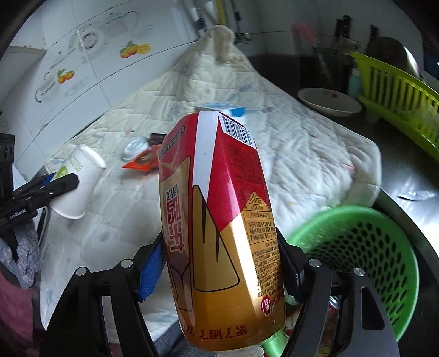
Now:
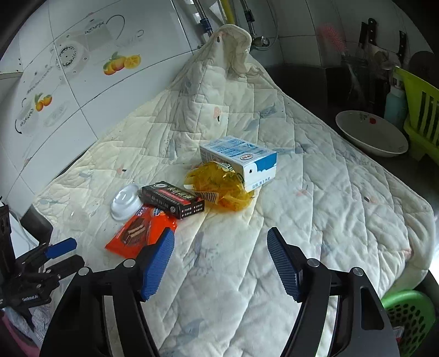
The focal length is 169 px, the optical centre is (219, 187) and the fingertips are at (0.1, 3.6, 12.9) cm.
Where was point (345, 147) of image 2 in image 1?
[301, 109]
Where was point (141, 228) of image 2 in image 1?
[150, 155]
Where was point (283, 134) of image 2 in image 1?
[255, 101]
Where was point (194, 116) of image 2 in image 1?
[190, 90]
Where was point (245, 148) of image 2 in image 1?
[224, 105]
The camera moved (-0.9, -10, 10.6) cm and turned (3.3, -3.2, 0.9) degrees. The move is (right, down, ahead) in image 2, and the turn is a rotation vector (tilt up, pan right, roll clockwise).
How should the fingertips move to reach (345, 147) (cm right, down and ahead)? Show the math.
In image 1: (301, 109)
Lens distortion: too large to triangulate
Depth ≈ 23.0 cm
Right of the camera ≈ 22.1 cm
Down from the camera ≈ -6.9 cm
From the fingertips = (right, down, depth) − fingertips = (22.1, -6.9, 23.0) − (0.1, 3.6, 12.9) = (22.0, -10.5, 10.1) cm
Between the fingers? no
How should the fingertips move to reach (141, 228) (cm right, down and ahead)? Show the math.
In image 1: (150, 155)
Lens distortion: too large to triangulate
Depth ≈ 21.5 cm
Right of the camera ≈ -10.8 cm
Down from the camera ≈ 5.7 cm
From the fingertips = (right, down, depth) − fingertips = (-10.8, 5.7, 21.5) − (0.1, 3.6, 12.9) = (-10.9, 2.1, 8.6) cm
Between the fingers? no
